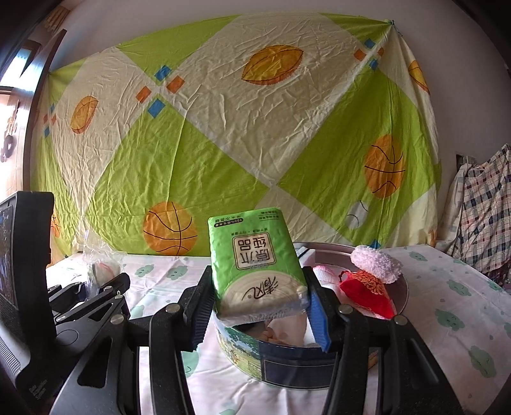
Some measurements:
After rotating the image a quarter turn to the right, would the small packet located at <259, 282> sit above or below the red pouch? Above.
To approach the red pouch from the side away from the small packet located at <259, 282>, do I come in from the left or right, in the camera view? Right.
